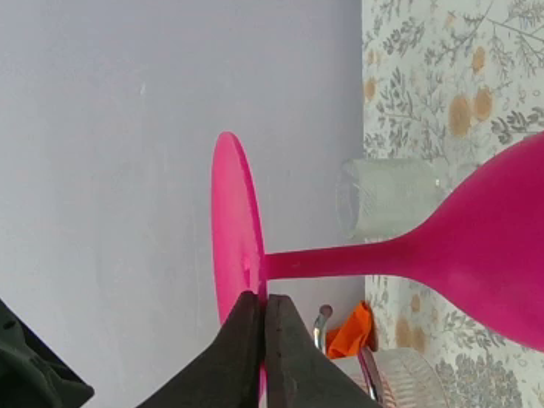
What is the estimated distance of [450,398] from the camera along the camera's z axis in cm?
60.1

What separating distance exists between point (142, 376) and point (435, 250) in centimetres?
70.5

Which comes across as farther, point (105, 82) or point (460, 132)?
point (105, 82)

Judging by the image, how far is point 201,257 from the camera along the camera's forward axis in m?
0.828

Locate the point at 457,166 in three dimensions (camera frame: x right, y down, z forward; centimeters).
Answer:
(17.0, -3.4, 58.8)

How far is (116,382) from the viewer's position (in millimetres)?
811

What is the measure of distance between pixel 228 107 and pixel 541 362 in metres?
0.503

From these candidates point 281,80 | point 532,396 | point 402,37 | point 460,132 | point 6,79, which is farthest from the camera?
point 281,80

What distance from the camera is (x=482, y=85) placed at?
1.775 feet

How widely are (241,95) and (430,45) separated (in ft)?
0.917

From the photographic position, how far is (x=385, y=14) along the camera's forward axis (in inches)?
29.09

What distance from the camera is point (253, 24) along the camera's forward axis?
832 mm

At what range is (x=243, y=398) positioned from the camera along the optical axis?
0.083 m

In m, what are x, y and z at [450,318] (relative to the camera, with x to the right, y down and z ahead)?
(0.170, 0.110, 0.608)

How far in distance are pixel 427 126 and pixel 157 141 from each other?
1.128 ft

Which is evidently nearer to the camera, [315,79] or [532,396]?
[532,396]

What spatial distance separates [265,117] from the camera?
0.839 meters

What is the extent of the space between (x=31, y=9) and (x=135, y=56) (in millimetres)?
132

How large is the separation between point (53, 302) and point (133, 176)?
0.185 m

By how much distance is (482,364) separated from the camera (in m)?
0.549

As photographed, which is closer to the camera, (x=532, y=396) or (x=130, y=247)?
(x=532, y=396)

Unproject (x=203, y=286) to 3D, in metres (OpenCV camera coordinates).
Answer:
(-0.090, 0.107, 0.829)

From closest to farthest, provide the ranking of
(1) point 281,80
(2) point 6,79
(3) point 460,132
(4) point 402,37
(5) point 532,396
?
(5) point 532,396, (3) point 460,132, (4) point 402,37, (2) point 6,79, (1) point 281,80
